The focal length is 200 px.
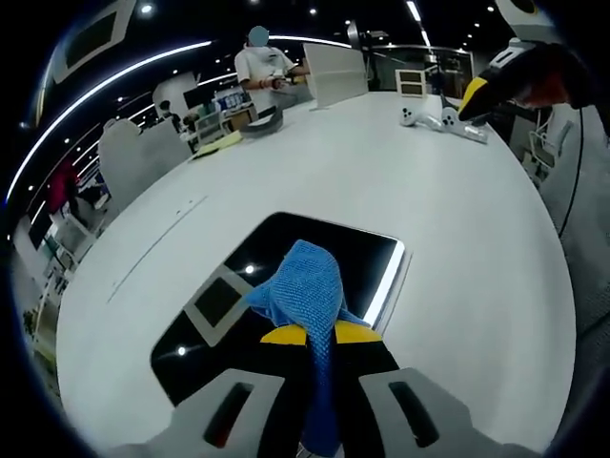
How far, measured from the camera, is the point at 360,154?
1.101 ft

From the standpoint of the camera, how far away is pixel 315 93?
79.7 cm

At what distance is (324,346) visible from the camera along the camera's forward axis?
83mm

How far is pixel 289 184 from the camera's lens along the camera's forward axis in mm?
300

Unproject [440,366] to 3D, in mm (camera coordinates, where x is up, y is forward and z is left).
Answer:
(-86, 91, -80)

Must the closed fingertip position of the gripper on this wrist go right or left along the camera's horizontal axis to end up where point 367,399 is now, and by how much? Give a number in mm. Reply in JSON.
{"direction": "right", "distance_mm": 18}

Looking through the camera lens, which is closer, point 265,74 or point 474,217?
point 474,217

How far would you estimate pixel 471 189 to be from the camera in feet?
0.68

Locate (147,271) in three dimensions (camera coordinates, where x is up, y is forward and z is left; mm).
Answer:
(-58, 224, 262)

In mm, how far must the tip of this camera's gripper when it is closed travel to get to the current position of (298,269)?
29

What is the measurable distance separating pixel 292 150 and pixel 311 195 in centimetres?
21.6

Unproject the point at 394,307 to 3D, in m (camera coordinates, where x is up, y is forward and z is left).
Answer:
(-0.054, 0.132, -0.056)

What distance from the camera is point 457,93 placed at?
10.807ft

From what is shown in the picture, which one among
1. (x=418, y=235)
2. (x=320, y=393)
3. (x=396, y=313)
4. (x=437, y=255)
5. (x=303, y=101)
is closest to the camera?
(x=320, y=393)

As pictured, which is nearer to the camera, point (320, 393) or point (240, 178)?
point (320, 393)

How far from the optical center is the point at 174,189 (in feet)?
1.53

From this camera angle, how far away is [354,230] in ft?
0.63

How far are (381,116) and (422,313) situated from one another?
61.7 cm

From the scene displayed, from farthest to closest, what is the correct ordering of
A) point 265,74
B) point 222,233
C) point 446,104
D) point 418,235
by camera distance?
point 265,74
point 446,104
point 222,233
point 418,235

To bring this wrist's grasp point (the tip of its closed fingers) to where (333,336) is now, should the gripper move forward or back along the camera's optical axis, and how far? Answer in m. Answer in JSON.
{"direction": "back", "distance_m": 0.035}

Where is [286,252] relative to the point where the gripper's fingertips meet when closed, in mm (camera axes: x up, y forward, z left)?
(33, 65, 26)

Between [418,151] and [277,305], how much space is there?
345mm

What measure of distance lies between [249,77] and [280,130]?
2.878 ft

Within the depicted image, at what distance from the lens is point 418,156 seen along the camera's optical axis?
0.965ft

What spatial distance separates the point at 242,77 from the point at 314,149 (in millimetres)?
1205

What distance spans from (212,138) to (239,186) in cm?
304.6
